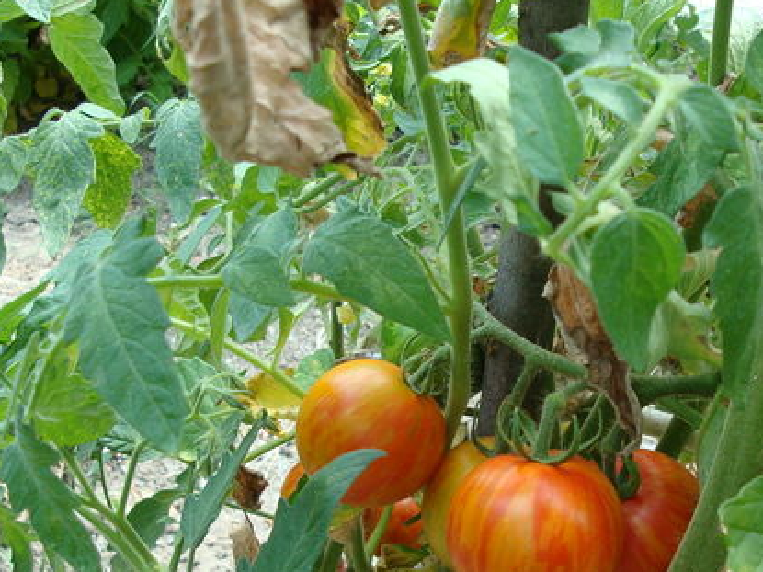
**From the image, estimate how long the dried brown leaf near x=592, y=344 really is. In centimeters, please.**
6.7 cm

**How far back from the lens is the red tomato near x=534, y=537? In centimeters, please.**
69.8 cm

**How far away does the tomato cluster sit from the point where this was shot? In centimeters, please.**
71.1 cm

